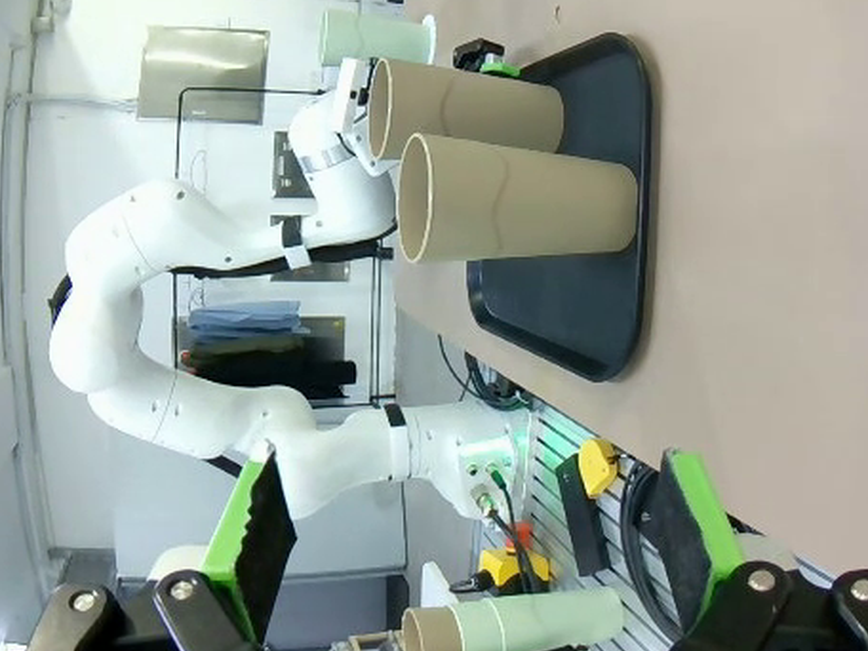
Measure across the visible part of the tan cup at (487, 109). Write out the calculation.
Real size ≈ 16.5 cm
Endpoints: (370, 109), (562, 109)
Size in pixels = 562 − 370 = 192 px
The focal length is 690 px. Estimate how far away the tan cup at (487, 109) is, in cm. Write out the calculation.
Depth = focal length × real size / size in pixels = 690 × 16.5 / 192 = 59.3 cm
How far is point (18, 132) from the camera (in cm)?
364.0
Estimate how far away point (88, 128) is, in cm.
392.3
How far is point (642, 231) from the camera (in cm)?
46.2
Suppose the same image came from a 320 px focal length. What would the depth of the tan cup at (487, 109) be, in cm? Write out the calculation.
Depth = focal length × real size / size in pixels = 320 × 16.5 / 192 = 27.5 cm
